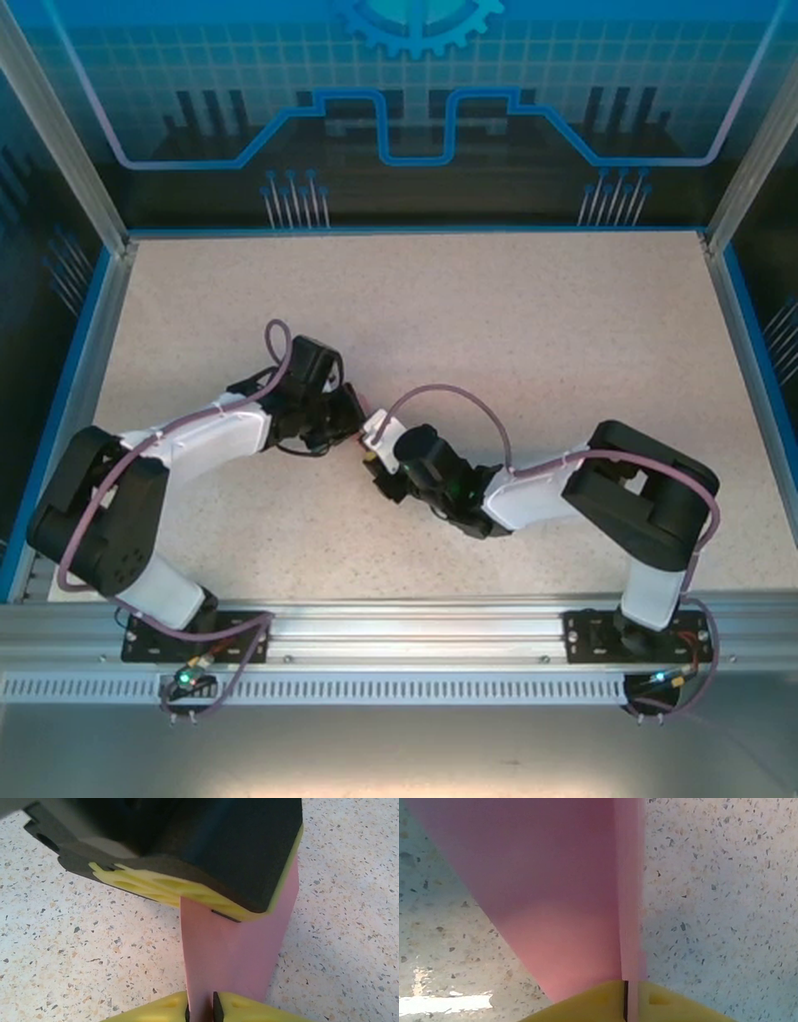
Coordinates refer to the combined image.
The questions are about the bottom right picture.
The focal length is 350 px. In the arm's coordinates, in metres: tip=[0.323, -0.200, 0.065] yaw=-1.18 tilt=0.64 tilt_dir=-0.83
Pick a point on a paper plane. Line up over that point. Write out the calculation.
Paper plane: at (540, 827)
Spot straight below the gripper: (556, 933)
Error right in the picture ≈ -0.003 m
Error up in the picture ≈ 0.041 m
Picture right, in the arm's axes = (cos(yaw), sin(yaw)) = (cos(-1.18), sin(-1.18)) = (0.381, -0.925)
Picture up, in the arm's axes = (-sin(yaw), cos(yaw)) = (0.925, 0.381)
Move = error right · picture right + error up · picture up = -0.003 · (0.381, -0.925) + 0.041 · (0.925, 0.381) = (0.037, 0.018) m
Target = tip + move = (0.323, -0.200) + (0.037, 0.018) = (0.360, -0.182) m
Distance to move = √(0.037² + 0.018²) = 0.041 m
Lined up to begin with (within 0.02 m)? 0.041 ≥ 0.02, so no
